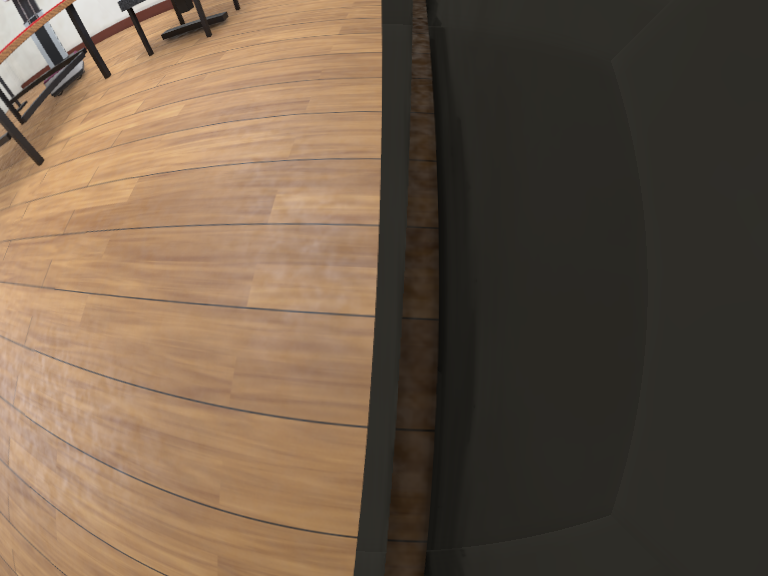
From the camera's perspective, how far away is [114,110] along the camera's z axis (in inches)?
49.88

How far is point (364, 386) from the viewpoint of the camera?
67.4cm

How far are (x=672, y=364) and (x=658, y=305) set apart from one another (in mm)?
19

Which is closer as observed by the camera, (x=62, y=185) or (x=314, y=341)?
(x=314, y=341)

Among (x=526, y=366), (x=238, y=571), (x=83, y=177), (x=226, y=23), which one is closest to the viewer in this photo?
(x=526, y=366)

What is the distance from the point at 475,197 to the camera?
37.1 cm

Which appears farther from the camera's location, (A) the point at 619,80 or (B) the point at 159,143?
(B) the point at 159,143

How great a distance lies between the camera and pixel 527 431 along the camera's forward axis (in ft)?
0.571

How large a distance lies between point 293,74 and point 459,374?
1347 millimetres

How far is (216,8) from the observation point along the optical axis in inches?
72.77

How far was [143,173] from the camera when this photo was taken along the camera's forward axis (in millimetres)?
992

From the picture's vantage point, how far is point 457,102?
0.500 metres

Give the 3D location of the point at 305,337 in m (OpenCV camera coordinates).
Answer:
(-0.173, 0.109, 0.722)

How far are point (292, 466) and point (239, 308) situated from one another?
38.5cm

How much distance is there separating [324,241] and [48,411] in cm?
106.8

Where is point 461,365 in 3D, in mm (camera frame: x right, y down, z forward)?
(99, 99, 413)

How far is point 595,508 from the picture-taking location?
0.295ft

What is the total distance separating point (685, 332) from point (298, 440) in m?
0.692

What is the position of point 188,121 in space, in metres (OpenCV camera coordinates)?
(-0.803, -0.684, 1.100)

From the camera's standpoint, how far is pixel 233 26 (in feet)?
5.103

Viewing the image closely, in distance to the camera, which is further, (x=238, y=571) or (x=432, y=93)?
(x=432, y=93)

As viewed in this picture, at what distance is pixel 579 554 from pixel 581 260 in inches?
4.99

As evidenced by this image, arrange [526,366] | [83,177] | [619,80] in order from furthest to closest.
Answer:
1. [83,177]
2. [526,366]
3. [619,80]
